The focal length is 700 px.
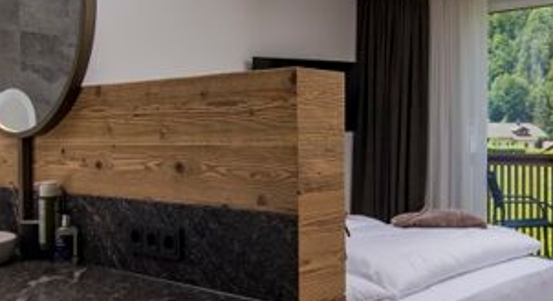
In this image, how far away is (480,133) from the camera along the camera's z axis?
5.00 m

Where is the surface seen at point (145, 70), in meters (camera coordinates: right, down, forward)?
(-0.75, -0.46, 4.09)

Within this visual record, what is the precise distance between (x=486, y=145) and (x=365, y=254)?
110 inches

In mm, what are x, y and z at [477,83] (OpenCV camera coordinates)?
(1436, -478, 4968)

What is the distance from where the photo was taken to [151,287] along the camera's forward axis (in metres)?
1.63

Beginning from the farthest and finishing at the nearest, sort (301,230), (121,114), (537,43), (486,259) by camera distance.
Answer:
(537,43), (486,259), (121,114), (301,230)

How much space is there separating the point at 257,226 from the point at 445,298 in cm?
125

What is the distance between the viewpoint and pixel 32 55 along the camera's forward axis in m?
2.15

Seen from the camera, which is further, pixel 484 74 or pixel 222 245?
pixel 484 74

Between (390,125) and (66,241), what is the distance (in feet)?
12.5

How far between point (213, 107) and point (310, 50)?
384 cm

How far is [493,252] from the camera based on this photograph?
116 inches

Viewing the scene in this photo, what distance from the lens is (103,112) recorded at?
185cm

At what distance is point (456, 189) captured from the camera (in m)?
5.01

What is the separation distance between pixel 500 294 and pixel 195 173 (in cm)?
160

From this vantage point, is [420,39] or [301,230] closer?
[301,230]

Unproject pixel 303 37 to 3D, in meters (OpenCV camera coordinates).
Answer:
(0.20, -0.84, 5.24)

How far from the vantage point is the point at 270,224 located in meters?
1.43

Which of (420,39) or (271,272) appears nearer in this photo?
(271,272)

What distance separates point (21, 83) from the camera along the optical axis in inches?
85.4

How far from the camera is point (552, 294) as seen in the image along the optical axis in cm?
309

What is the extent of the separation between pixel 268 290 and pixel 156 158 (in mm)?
446

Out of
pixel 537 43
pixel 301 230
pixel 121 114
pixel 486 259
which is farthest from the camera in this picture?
pixel 537 43
